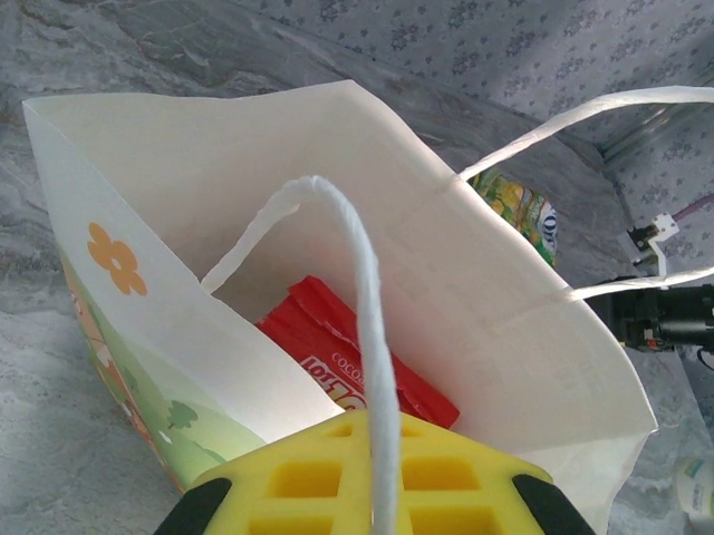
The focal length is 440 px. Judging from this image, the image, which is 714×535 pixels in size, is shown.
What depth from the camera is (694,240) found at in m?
0.773

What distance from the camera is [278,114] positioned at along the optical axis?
0.590 feet

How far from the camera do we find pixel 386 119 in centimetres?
18.4

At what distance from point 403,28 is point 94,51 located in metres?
0.407

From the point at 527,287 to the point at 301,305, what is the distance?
125 mm

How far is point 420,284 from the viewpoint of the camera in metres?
0.247

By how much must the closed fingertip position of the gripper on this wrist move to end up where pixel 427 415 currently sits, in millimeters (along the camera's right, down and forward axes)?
(39, 55, 175)

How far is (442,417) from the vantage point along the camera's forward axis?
0.276 meters

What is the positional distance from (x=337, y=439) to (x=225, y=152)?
0.149m

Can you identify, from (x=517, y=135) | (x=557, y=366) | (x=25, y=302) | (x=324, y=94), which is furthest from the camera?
(x=517, y=135)

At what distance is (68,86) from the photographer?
15.82 inches

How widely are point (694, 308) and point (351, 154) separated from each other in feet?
1.230

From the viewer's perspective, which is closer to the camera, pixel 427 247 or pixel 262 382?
pixel 262 382

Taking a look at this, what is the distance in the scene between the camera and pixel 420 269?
239mm

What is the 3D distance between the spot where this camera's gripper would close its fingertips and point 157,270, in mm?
89

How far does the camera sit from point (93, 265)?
0.163 meters

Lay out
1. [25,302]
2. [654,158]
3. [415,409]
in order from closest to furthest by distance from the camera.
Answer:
[415,409] < [25,302] < [654,158]

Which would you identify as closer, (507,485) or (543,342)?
(507,485)

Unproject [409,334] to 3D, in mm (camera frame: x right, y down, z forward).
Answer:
(30, 42, 276)

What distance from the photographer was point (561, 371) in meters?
0.226

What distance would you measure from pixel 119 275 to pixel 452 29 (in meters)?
0.641

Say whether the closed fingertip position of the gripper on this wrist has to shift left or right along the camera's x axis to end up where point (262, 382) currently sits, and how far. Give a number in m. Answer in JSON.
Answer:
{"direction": "left", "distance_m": 0.035}

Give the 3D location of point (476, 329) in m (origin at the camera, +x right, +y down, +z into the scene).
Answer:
(0.065, 0.035, 0.249)

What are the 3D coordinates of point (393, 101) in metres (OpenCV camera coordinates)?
(0.044, -0.238, 0.623)

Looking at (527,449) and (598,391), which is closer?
(598,391)

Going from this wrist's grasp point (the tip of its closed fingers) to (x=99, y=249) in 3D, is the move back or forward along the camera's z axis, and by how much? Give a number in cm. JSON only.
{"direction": "forward", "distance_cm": 5.9}

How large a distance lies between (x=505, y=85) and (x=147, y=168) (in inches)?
28.26
